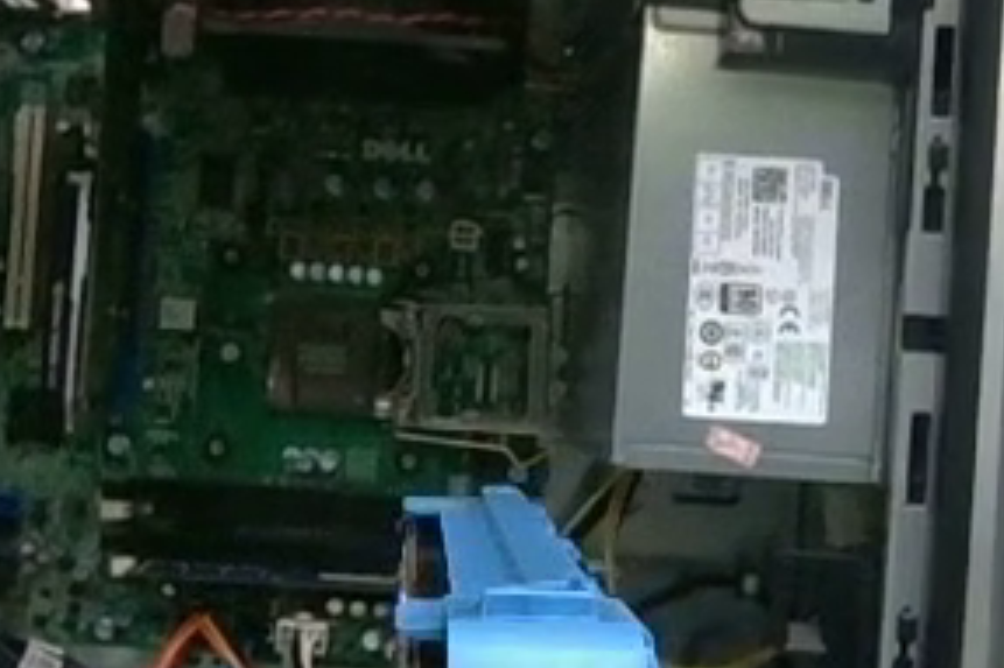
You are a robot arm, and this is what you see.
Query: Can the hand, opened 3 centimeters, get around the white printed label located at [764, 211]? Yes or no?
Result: no
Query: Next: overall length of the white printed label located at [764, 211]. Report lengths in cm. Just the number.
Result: 7.8
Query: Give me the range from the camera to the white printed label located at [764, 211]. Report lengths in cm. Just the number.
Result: 40.7
